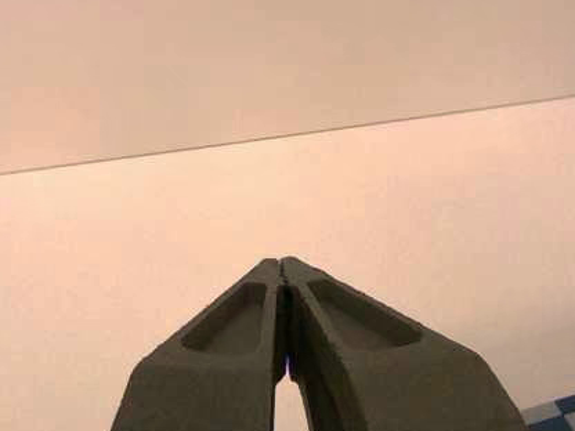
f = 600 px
Question: Distance of the spot at pixel (165, 84) relative to the spot at pixel (505, 289)? [centimeters] Digits only.
Answer: 41.0

Question: Distance of the spot at pixel (311, 187) relative to the spot at pixel (137, 104)? [centimeters] Digits only.
Answer: 21.9

Question: Distance of the spot at pixel (50, 47) relative to the spot at pixel (159, 256)? [centimeters] Digits only.
Answer: 24.5

